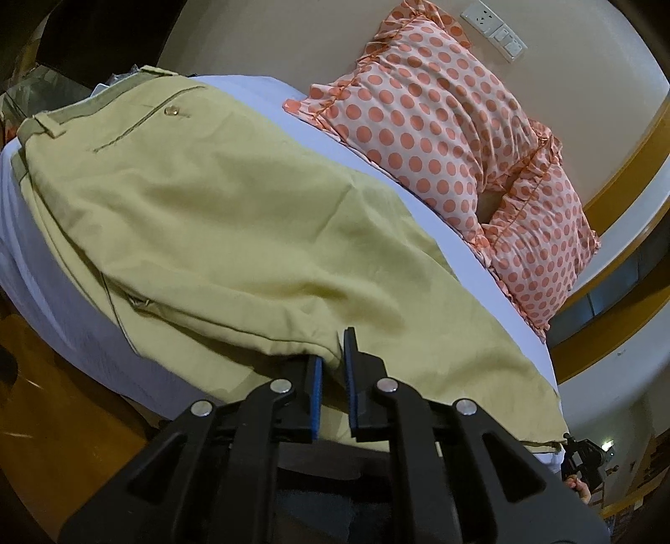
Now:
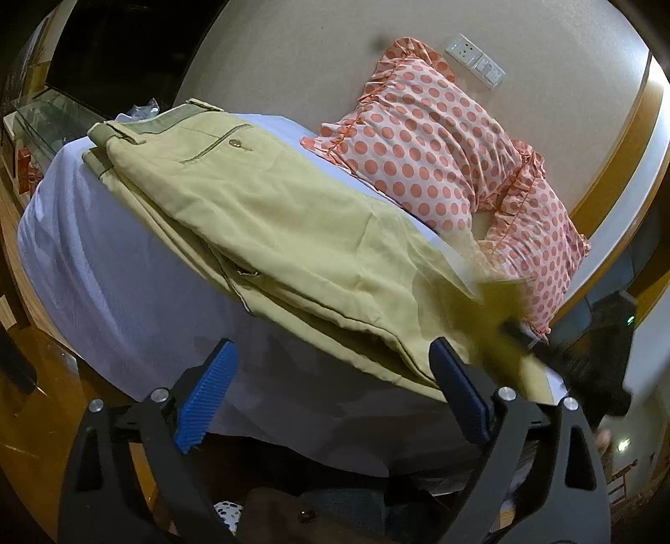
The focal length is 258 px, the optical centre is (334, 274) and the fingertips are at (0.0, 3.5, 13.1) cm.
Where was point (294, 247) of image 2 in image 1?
[214, 249]
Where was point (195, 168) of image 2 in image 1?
[108, 156]
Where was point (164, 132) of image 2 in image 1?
[98, 111]
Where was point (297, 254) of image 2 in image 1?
[215, 262]
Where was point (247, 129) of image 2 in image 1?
[196, 91]
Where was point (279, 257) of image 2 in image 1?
[180, 275]
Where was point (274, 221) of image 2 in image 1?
[195, 213]
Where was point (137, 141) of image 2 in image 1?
[55, 134]
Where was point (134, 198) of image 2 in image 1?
[37, 212]
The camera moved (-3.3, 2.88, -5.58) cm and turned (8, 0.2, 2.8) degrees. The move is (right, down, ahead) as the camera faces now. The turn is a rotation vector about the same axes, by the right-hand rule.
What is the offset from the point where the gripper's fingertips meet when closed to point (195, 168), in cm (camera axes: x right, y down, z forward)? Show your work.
Same point in image 1: (108, 156)
Lens distortion: too large to triangulate
Estimated depth ≈ 15.4 cm
Right of the camera ≈ -10.0 cm
Down from the camera ≈ -7.6 cm
Offset = (right, down, depth) - fingertips = (-10.0, -7.6, 15.4) - (0.0, 3.5, 13.1) = (-10.0, -11.1, 2.3) cm
Between the fingers? no
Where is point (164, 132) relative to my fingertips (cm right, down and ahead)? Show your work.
Same point in image 1: (98, 111)
Lens distortion: too large to triangulate
Estimated depth ≈ 17.5 cm
Right of the camera ≈ -16.0 cm
Down from the camera ≈ -13.4 cm
Offset = (right, down, depth) - fingertips = (-16.0, -13.4, 17.5) - (0.0, 3.5, 13.1) = (-16.0, -16.9, 4.4) cm
Between the fingers? no
